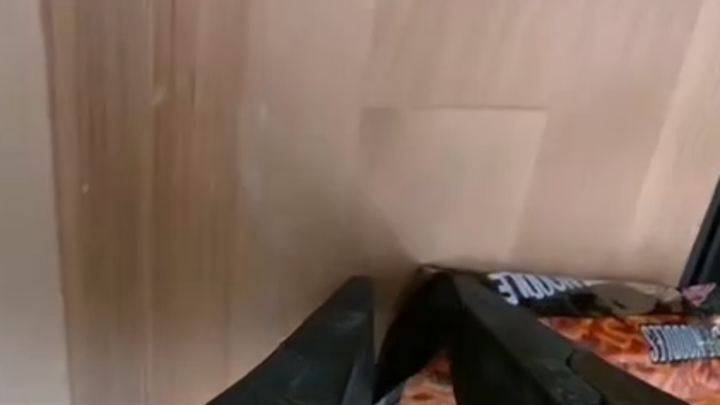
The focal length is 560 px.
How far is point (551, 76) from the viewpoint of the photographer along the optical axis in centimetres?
11.0

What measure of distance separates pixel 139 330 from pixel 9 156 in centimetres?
3.1

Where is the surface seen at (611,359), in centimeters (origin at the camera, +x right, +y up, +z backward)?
(5.6, -3.5, -12.2)

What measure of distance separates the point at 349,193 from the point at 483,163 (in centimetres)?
3.0

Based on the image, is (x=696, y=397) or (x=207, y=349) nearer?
(x=207, y=349)

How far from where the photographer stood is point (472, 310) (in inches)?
3.49

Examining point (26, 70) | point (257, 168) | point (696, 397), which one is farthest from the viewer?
point (696, 397)

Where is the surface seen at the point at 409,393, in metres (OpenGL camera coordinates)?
(0.009, -0.035, -0.101)

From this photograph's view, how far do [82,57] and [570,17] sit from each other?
8.7cm

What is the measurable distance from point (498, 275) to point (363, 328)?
0.048 metres

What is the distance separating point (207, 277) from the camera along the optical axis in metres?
0.085

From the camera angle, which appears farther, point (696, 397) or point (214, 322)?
point (696, 397)

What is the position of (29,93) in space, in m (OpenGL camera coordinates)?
(-0.038, 0.013, -0.064)

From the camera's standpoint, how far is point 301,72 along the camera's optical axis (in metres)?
0.081

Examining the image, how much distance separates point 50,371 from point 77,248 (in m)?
0.019

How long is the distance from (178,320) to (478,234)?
6.1 centimetres

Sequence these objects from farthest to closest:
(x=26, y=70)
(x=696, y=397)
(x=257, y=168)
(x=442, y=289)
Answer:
(x=696, y=397), (x=442, y=289), (x=257, y=168), (x=26, y=70)

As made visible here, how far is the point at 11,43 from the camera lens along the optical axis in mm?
61

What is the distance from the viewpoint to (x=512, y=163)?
11.2 cm

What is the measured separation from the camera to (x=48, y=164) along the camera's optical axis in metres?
0.068

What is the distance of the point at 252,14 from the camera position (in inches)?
2.92

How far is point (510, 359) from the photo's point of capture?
0.235 feet
